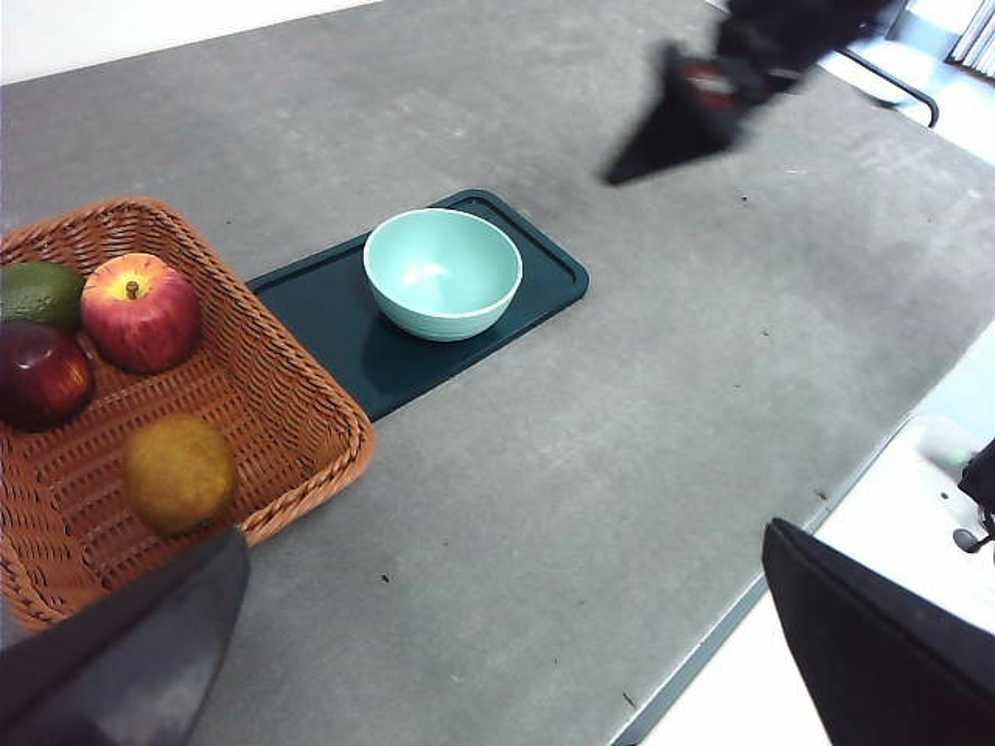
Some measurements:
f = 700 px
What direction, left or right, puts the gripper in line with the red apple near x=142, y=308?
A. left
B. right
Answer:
A. left
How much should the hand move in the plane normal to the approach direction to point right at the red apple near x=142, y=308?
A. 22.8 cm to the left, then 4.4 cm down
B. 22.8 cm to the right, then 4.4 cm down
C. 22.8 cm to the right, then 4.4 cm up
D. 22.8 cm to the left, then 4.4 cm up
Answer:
A. 22.8 cm to the left, then 4.4 cm down
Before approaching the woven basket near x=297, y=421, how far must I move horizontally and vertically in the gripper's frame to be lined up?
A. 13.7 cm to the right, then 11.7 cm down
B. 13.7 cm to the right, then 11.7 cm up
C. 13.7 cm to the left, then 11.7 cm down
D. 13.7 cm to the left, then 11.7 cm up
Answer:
C. 13.7 cm to the left, then 11.7 cm down
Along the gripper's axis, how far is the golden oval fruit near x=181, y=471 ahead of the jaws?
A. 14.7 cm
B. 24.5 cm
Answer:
B. 24.5 cm
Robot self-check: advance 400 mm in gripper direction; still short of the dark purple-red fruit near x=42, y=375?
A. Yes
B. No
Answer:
B. No
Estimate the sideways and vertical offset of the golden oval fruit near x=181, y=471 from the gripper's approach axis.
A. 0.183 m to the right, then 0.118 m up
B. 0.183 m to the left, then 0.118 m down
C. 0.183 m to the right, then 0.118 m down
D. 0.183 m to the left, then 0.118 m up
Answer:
B. 0.183 m to the left, then 0.118 m down
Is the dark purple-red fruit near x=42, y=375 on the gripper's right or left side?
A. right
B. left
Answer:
B. left
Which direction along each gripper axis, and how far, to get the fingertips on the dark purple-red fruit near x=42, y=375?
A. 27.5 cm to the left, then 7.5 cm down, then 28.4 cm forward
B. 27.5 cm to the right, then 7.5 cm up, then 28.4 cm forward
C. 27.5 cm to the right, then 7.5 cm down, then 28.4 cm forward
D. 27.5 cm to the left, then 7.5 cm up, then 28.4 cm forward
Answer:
A. 27.5 cm to the left, then 7.5 cm down, then 28.4 cm forward
